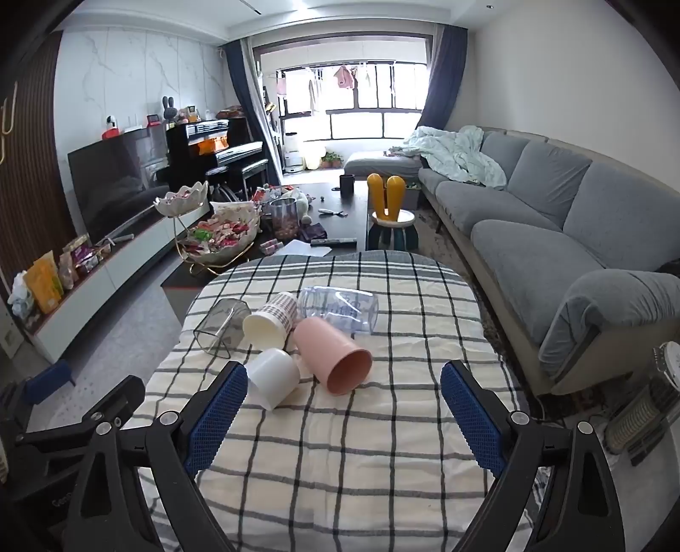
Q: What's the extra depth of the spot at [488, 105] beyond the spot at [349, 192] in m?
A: 0.63
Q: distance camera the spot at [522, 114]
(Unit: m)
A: 1.55
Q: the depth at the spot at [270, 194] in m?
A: 1.23
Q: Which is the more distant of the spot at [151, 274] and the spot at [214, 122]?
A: spot at [214, 122]
